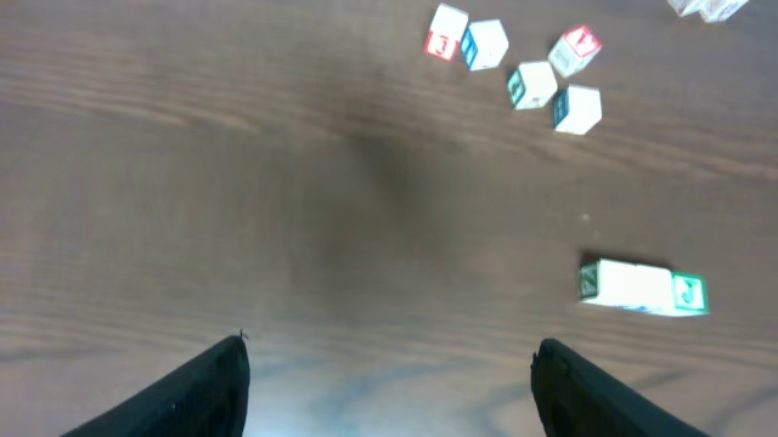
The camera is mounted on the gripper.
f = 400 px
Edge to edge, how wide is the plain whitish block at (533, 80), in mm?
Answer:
39mm
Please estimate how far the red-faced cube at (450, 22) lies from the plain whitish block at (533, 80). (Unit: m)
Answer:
0.09m
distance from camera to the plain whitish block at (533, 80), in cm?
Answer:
35cm
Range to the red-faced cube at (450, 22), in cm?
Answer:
35cm
